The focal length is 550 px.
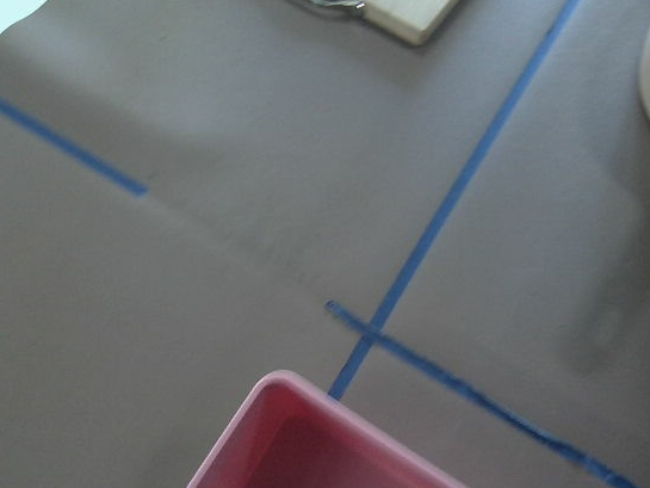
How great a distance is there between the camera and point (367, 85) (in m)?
0.46

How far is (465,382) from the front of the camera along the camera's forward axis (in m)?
0.38

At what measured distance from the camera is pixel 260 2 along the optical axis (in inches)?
19.49

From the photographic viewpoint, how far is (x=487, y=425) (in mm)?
366

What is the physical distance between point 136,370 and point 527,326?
27.6cm

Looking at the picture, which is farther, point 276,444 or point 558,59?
point 558,59

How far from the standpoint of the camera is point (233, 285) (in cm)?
40.6

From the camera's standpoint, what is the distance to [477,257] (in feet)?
1.34

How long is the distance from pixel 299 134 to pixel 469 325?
19.8cm

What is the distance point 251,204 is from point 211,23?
17.7 cm

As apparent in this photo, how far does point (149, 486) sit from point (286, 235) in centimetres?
19.4

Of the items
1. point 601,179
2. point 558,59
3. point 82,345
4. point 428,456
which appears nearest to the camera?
point 428,456

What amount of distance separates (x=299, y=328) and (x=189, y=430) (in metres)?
0.10

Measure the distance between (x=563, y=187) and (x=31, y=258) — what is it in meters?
0.41

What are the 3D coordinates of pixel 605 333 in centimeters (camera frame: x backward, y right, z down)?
(-38.6, 19.7, 6.3)

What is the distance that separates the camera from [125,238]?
420 mm

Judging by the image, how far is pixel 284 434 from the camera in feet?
1.20

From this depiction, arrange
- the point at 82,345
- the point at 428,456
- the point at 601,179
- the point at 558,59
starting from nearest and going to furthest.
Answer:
the point at 428,456, the point at 82,345, the point at 601,179, the point at 558,59

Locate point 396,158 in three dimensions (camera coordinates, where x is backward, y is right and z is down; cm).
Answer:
(-43.9, 5.6, -6.8)

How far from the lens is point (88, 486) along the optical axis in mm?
360

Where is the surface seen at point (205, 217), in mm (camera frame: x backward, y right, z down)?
(-424, -91, -20)

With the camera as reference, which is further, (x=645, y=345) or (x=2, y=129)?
(x=2, y=129)

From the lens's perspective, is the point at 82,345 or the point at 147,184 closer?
the point at 82,345
